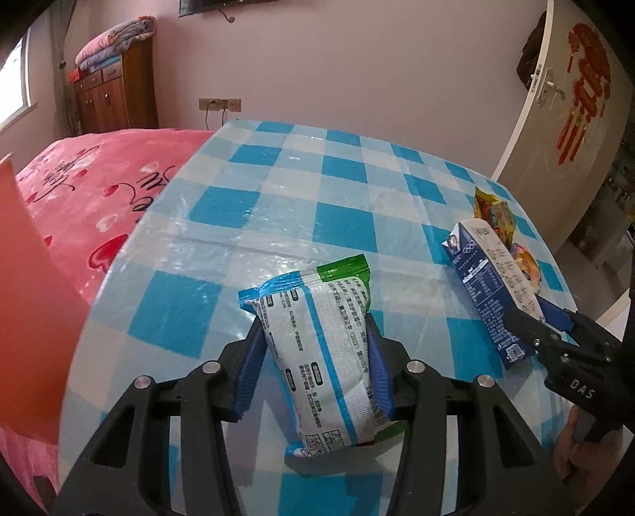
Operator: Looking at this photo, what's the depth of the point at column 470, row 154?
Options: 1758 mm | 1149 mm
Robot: 1149 mm
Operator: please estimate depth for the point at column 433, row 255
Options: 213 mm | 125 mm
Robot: 213 mm
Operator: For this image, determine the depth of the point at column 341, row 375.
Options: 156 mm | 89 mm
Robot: 89 mm
